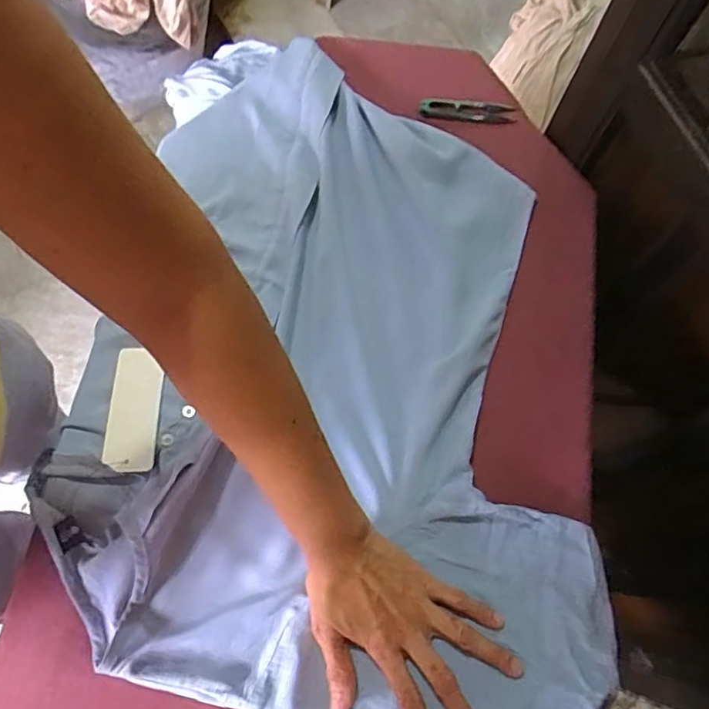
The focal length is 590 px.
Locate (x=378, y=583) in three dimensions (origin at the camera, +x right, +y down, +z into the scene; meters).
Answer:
(0.018, 0.174, 0.435)

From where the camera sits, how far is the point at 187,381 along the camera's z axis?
360mm

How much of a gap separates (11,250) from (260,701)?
1.40 meters

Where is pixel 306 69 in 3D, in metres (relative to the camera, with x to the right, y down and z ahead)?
(-0.053, -0.308, 0.655)

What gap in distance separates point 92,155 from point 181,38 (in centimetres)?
136.9

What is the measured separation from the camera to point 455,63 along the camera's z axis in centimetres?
66.2

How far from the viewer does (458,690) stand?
0.43 m

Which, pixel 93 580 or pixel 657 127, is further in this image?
pixel 657 127

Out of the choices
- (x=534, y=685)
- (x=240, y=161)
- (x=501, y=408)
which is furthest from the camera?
(x=240, y=161)

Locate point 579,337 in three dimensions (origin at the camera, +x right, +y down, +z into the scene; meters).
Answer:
(0.201, -0.015, 0.530)

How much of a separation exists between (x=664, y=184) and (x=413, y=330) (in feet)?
0.95

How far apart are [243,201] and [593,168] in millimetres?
354

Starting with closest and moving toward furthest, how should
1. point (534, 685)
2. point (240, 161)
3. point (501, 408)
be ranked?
point (534, 685) < point (501, 408) < point (240, 161)

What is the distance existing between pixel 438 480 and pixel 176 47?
135.2cm

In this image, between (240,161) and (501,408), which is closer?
(501,408)

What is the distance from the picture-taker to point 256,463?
1.276 ft

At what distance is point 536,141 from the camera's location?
63.1 centimetres

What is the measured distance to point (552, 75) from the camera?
3.313 feet

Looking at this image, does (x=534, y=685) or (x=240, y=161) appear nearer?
(x=534, y=685)

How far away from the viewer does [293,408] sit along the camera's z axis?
1.234ft

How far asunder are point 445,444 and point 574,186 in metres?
0.30

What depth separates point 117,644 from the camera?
0.44 metres

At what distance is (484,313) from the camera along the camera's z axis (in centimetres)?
54.7
